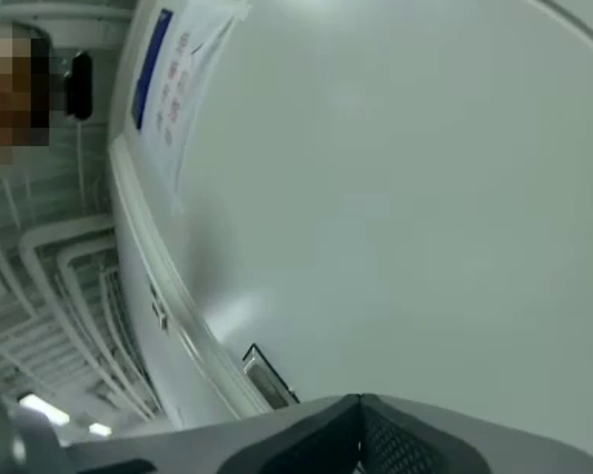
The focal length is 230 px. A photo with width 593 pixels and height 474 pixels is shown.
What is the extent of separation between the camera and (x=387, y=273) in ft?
0.53

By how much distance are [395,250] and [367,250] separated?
0.02 m

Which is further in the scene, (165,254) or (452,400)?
(165,254)

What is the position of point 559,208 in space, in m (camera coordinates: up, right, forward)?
(0.025, 0.139, 0.078)

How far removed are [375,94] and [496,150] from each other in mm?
91

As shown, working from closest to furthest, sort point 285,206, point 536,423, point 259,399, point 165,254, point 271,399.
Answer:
point 536,423 → point 285,206 → point 271,399 → point 259,399 → point 165,254

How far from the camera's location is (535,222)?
0.09 metres

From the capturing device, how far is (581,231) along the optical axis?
0.225 feet

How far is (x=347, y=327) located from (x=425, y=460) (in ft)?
0.52

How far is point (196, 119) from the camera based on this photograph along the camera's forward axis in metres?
0.34

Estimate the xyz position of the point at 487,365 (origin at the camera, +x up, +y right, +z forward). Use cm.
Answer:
(-8.7, 13.0, 10.9)

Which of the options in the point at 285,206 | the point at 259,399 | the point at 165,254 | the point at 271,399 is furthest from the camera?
the point at 165,254

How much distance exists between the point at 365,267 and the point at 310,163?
0.10 m

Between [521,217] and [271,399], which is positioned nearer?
[521,217]

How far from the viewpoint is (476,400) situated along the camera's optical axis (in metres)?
0.11

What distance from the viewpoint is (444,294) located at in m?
0.13

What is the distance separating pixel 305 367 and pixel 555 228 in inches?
10.82

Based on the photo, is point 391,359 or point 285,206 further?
point 285,206

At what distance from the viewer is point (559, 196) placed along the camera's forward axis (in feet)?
0.25

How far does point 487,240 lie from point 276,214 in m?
0.19

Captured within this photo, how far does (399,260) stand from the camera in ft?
0.51

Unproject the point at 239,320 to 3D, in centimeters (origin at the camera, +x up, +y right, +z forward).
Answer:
(-12.1, -8.9, 34.3)

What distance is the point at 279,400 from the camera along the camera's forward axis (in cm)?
29.3
